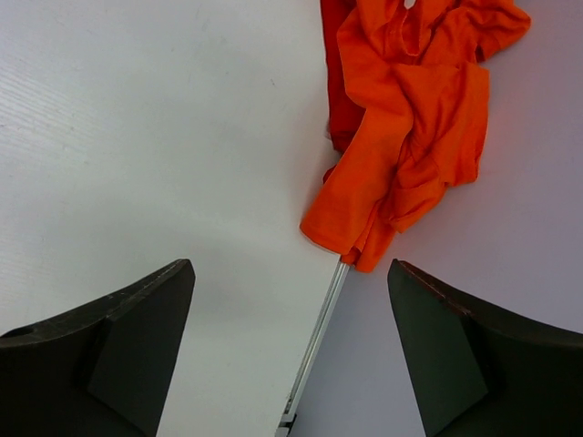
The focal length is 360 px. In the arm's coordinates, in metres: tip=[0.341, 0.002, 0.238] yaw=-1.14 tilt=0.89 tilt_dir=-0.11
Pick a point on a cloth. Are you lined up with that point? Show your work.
Cloth: at (414, 75)
Where the gripper would land if it went straight down: (161, 213)
Gap right in the image ≈ 0.269 m
Gap up in the image ≈ 0.148 m
Image right, in the arm's axes = (cos(yaw), sin(yaw)) = (cos(-1.14), sin(-1.14)) = (0.418, -0.909)
Image up, in the arm's axes = (-sin(yaw), cos(yaw)) = (0.909, 0.418)
Move = gap right × image right + gap up × image up = 0.269 × (0.418, -0.909) + 0.148 × (0.909, 0.418) = (0.247, -0.183) m
New position = tip + move = (0.341, 0.002) + (0.247, -0.183) = (0.588, -0.181) m
Distance to move = √(0.247² + (-0.183)²) = 0.307 m
Lined up (within 0.02 m)? 0.307 ≥ 0.02, so no
